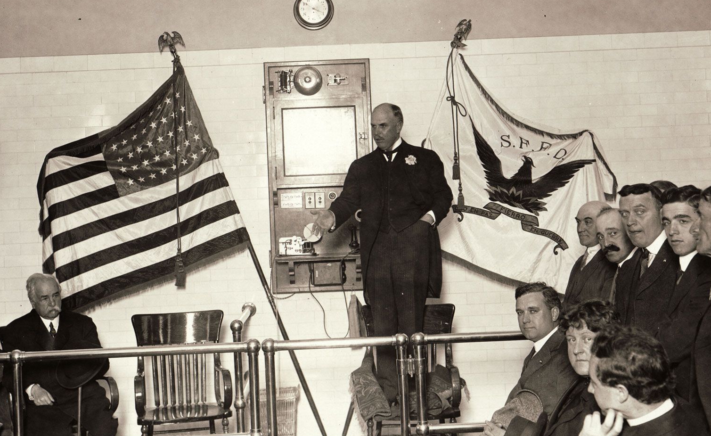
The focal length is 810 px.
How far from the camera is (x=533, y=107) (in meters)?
6.47

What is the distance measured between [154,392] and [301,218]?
1.99 metres

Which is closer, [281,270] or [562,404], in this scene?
[562,404]

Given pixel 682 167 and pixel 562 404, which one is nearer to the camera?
pixel 562 404

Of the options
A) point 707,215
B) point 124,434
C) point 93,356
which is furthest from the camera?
point 124,434

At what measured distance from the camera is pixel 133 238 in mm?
5855

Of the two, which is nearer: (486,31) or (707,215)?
(707,215)

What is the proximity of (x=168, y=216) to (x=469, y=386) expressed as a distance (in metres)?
2.67

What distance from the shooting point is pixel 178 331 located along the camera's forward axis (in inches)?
210

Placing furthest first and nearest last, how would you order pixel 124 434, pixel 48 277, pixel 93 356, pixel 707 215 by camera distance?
pixel 124 434
pixel 48 277
pixel 93 356
pixel 707 215

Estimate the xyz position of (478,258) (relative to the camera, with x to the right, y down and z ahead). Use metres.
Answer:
(0.92, 0.30, 6.10)

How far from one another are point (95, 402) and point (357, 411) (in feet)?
7.01

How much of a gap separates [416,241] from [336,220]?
0.57m

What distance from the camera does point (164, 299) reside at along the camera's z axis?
6288 mm

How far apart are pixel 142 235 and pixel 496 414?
3245mm

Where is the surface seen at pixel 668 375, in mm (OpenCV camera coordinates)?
(1015, 512, 2673)

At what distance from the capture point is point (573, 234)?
603cm

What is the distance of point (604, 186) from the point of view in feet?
20.4

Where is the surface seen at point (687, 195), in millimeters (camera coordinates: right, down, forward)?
(1342, -92, 3328)

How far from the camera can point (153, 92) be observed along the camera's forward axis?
6305 mm

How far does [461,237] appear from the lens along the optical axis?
6.11 meters

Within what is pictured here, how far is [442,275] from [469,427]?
1.97 m

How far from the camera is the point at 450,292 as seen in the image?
21.0 ft
